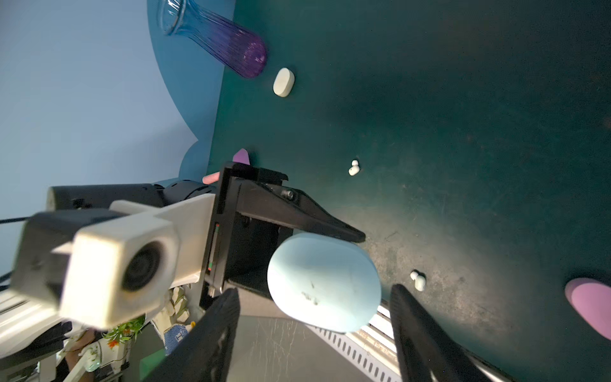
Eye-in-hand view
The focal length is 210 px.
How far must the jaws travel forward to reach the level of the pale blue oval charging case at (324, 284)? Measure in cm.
1.3 centimetres
